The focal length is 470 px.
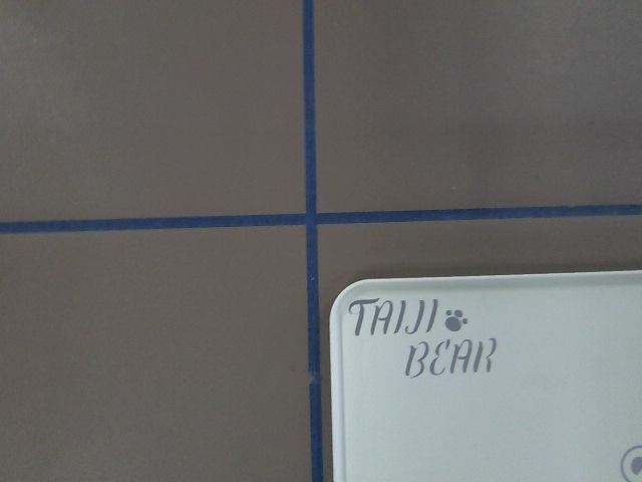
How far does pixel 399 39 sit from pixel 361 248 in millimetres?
194

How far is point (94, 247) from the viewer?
401 millimetres

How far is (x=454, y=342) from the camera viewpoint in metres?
0.408

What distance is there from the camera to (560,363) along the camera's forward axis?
16.17 inches

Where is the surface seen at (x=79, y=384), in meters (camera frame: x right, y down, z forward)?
(-0.204, 0.119, 0.394)

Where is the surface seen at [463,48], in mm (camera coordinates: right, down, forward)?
(131, -179, 427)

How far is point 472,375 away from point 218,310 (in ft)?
0.749

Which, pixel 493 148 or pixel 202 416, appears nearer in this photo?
pixel 202 416

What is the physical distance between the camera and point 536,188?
1.387 ft

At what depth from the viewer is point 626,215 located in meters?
0.425

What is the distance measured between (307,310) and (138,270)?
14.9 centimetres

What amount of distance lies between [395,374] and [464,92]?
0.260m

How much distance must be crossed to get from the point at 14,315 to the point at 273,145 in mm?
264

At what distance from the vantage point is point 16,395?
0.391m

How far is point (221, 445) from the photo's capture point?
1.299 ft

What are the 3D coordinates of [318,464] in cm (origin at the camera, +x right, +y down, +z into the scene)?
(-0.3, 18.8, 39.8)

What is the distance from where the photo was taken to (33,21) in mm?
409

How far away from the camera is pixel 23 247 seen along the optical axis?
39.9 cm

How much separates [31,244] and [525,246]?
1.416 feet
